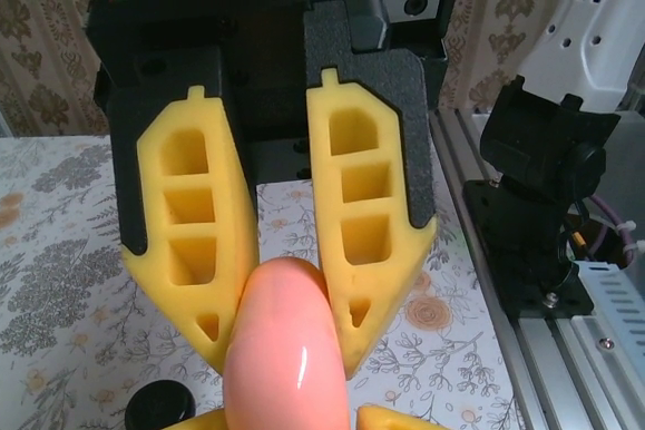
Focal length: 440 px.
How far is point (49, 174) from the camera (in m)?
0.589
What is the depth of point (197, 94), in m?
0.097
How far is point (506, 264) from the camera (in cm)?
39.6
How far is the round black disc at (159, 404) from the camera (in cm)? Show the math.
Physical span: about 4.8 cm
Opposite edges: (124, 418), (191, 392)
Apparent span = sqrt((191 - 124)^2 + (418 - 392)^2) = 72 px
Distance = focal length * physical span / apparent span = 440 * 4.8 / 72 = 29.3 cm
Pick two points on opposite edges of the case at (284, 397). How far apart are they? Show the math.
Physical span: about 2.1 cm
Opposite edges: (224, 404), (347, 391)
Apparent span = sqrt((347 - 224)^2 + (404 - 391)^2) = 124 px
